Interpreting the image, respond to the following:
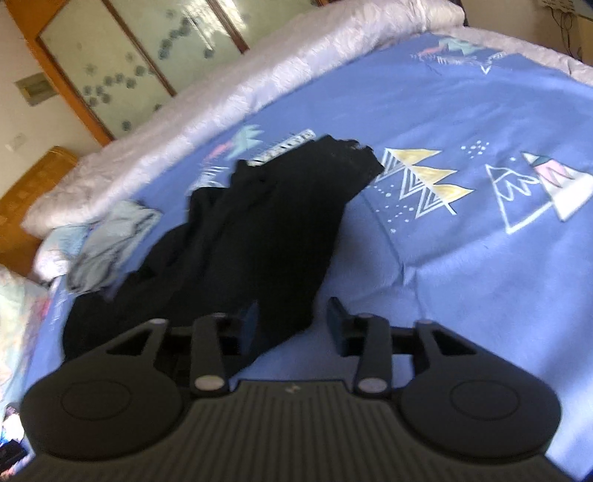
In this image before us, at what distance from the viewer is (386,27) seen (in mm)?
573

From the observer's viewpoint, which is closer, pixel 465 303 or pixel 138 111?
pixel 465 303

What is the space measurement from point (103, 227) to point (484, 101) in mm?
735

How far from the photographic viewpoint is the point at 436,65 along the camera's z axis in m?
0.402

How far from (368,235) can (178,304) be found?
0.665 ft

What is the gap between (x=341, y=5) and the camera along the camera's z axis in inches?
28.95

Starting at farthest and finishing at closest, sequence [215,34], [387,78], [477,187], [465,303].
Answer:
1. [215,34]
2. [387,78]
3. [477,187]
4. [465,303]

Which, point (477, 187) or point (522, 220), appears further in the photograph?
point (477, 187)

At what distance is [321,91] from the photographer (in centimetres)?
55.5

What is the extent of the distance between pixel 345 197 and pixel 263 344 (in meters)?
0.166

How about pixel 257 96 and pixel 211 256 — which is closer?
pixel 211 256

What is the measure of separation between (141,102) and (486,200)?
2.297 m

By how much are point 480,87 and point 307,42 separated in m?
0.513

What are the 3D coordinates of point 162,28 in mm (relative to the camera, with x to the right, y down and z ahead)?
(-936, -1557, 1431)

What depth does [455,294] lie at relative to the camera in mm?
166

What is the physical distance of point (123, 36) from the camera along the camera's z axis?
1.365m

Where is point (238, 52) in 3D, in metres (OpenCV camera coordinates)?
(-0.381, -1.400, 1.699)

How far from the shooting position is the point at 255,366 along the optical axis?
0.200 metres

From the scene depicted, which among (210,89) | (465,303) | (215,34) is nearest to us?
(465,303)

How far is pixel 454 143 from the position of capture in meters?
0.260

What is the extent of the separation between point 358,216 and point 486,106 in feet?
0.833

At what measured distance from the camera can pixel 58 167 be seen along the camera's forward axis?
1210mm

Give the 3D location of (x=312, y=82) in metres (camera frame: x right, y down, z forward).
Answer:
(0.061, -0.403, 0.631)
